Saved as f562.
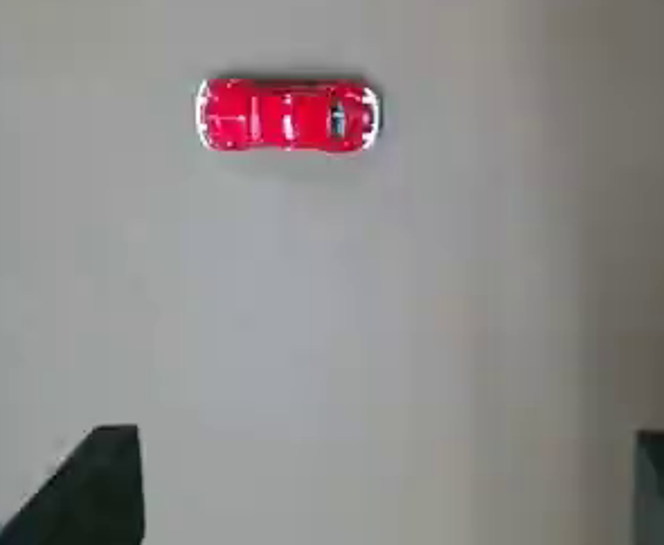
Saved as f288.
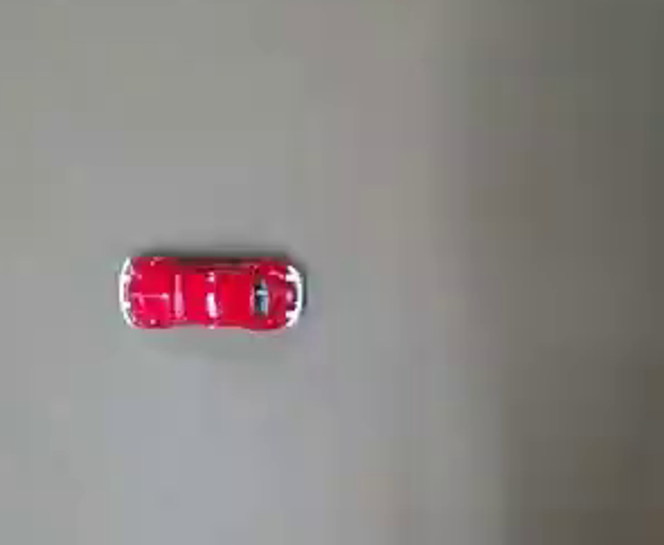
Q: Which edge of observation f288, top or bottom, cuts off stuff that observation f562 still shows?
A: Bottom.
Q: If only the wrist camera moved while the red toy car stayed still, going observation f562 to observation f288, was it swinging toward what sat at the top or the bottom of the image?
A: The top.
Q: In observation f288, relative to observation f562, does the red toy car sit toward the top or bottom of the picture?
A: Bottom.
